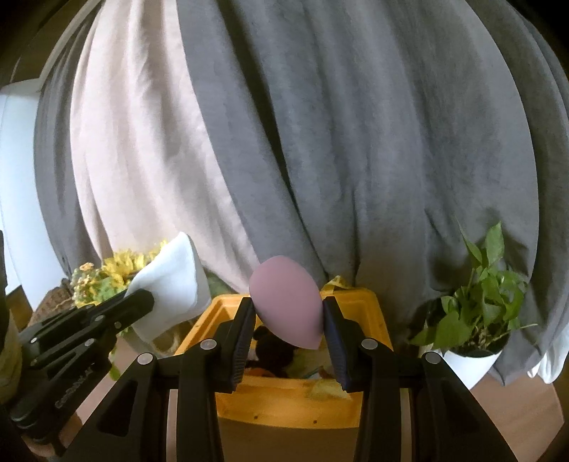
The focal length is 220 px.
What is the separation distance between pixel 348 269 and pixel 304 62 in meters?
0.338

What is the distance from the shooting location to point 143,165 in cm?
35.7

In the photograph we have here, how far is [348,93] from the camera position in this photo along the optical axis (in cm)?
26.4

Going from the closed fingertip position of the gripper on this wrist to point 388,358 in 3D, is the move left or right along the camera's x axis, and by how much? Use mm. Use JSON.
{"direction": "right", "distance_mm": 35}

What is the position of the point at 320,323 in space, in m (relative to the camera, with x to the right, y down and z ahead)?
(0.017, 0.041, 0.107)

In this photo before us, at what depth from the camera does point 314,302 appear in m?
0.108

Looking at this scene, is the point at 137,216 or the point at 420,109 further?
the point at 137,216

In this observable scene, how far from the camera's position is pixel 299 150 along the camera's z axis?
0.280 metres

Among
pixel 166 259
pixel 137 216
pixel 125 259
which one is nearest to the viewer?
pixel 166 259

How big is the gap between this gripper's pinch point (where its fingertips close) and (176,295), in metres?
0.084

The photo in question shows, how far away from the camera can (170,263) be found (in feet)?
0.490

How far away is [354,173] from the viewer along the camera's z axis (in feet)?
1.026

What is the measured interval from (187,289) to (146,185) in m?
0.361

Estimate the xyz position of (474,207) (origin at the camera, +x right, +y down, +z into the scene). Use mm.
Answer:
(261, -53, 221)

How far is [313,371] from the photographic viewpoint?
311 mm

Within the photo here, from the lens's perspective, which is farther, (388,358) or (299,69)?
(299,69)

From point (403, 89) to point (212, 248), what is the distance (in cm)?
39.4

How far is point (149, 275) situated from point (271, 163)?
0.703 feet

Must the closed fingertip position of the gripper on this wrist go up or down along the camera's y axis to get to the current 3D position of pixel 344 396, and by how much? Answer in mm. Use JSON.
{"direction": "down", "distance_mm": 120}

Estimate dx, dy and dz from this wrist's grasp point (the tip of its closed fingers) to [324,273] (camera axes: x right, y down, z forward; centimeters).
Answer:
(6.1, 1.4, 24.5)

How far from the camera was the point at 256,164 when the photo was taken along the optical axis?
0.290m

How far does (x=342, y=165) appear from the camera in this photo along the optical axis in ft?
0.996

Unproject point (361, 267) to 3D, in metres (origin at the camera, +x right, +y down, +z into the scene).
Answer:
(0.118, 0.037, 0.336)

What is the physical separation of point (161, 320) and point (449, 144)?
39.6 cm

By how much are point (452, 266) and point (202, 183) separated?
0.490 meters

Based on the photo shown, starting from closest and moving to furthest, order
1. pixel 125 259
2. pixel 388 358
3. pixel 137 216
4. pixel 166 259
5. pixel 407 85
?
pixel 388 358 → pixel 166 259 → pixel 407 85 → pixel 125 259 → pixel 137 216

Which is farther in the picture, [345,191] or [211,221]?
[211,221]
